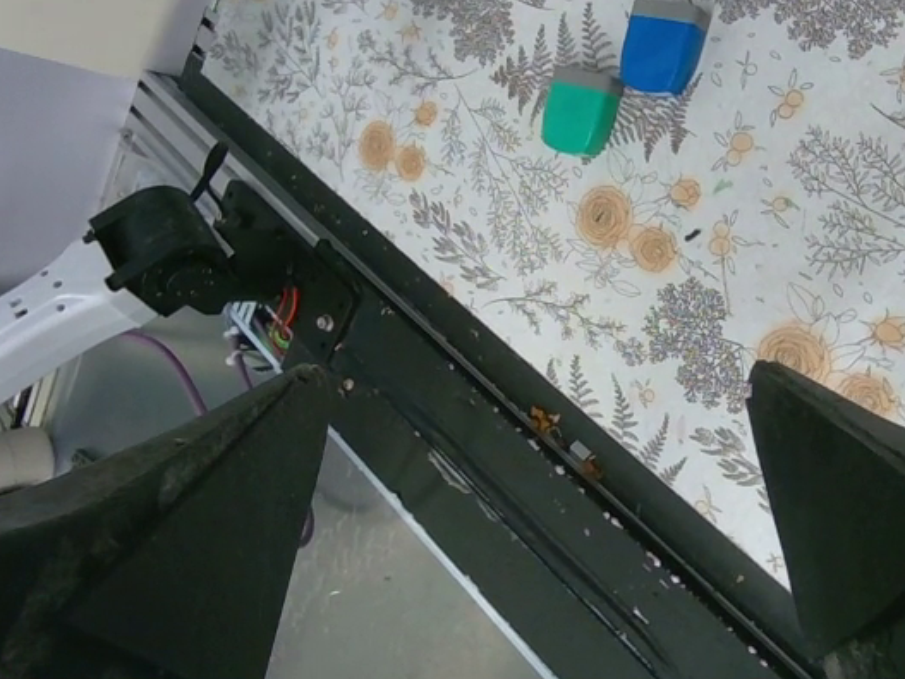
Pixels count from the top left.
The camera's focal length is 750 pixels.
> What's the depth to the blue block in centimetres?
42.9 centimeters
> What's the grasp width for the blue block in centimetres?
4.5 centimeters
